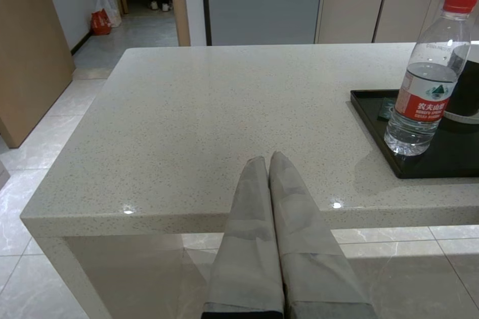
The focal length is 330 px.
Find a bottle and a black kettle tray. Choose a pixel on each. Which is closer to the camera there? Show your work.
Bottle: at (433, 71), depth ≈ 41.9 cm
Black kettle tray: at (465, 154), depth ≈ 51.0 cm
Compare the depths: 41.9 < 51.0
Closer to the camera: bottle
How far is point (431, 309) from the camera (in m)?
1.273
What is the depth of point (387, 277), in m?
1.382
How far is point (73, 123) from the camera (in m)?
2.401
